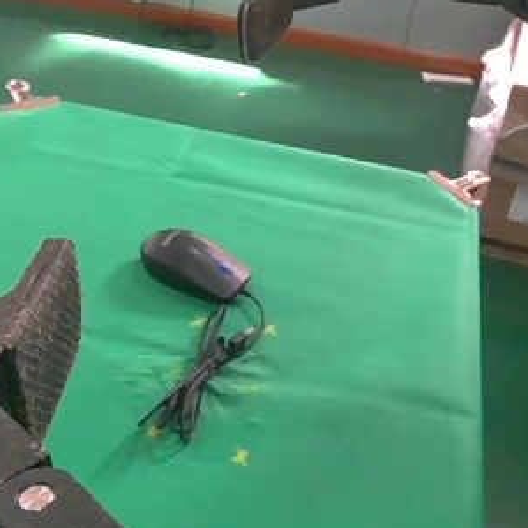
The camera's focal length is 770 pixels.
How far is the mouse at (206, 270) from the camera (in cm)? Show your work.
Actual size ~ 10.3 cm
Edges: (146, 240), (243, 289)
Apparent size = sqrt((243 - 146)**2 + (289 - 240)**2) = 109 px
Distance = focal length * actual size / apparent size = 770 * 10.3 / 109 = 72.8 cm
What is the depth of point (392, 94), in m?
2.90
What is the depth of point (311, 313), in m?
0.70
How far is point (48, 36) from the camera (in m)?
3.05
